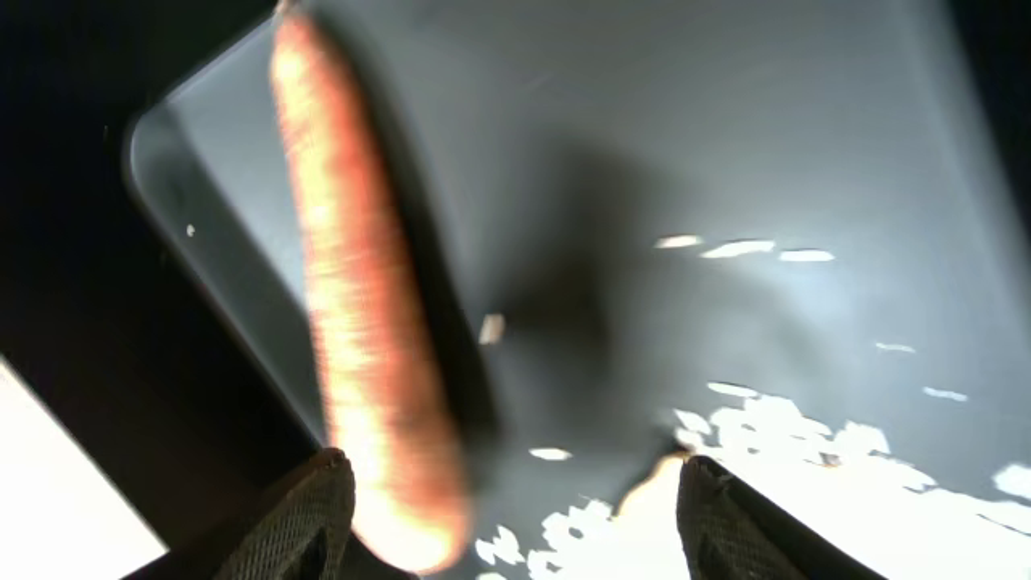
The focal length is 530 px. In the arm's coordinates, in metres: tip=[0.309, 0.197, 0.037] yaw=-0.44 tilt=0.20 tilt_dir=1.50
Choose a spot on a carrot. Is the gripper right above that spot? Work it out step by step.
Carrot: at (392, 429)
Spot straight below the gripper: (524, 385)
Gap right in the image ≈ -0.031 m
Gap up in the image ≈ -0.007 m
Image right, in the arm's axes = (cos(yaw), sin(yaw)) = (cos(-0.44), sin(-0.44)) = (0.905, -0.426)
Image up, in the arm's axes = (-sin(yaw), cos(yaw)) = (0.426, 0.905)
Move = gap right * image right + gap up * image up = -0.031 * (0.905, -0.426) + (-0.007) * (0.426, 0.905) = (-0.031, 0.007) m
Goal = tip + move = (0.309, 0.197) + (-0.031, 0.007) = (0.278, 0.204) m
Length of the move = sqrt((-0.031)^2 + 0.007^2) = 0.032 m
Lined up (within 0.02 m)? 0.032 >= 0.02, so no
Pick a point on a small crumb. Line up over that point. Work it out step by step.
Small crumb: at (746, 247)
Spot straight below the gripper: (524, 385)
Gap right in the image ≈ 0.049 m
Gap up in the image ≈ 0.037 m
Image right, in the arm's axes = (cos(yaw), sin(yaw)) = (cos(-0.44), sin(-0.44)) = (0.905, -0.426)
Image up, in the arm's axes = (-sin(yaw), cos(yaw)) = (0.426, 0.905)
Move = gap right * image right + gap up * image up = 0.049 * (0.905, -0.426) + 0.037 * (0.426, 0.905) = (0.060, 0.013) m
Goal = tip + move = (0.309, 0.197) + (0.060, 0.013) = (0.369, 0.210) m
Length of the move = sqrt(0.060^2 + 0.013^2) = 0.061 m
Lined up before moving (within 0.02 m)? 0.061 >= 0.02, so no
